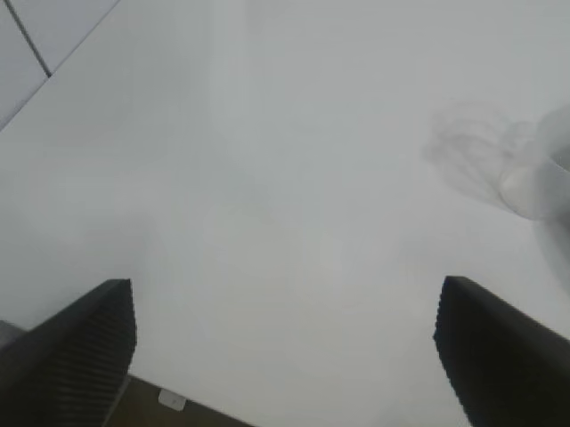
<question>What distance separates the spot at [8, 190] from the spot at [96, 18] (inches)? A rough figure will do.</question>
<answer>9 in</answer>
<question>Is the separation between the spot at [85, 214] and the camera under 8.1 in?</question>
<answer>no</answer>
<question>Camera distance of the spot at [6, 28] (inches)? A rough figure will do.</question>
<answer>16 in</answer>
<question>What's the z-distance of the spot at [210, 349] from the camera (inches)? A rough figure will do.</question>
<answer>14 in</answer>
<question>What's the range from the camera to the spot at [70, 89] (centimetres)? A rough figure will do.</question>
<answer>47 cm</answer>
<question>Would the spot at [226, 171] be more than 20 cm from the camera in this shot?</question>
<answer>yes</answer>
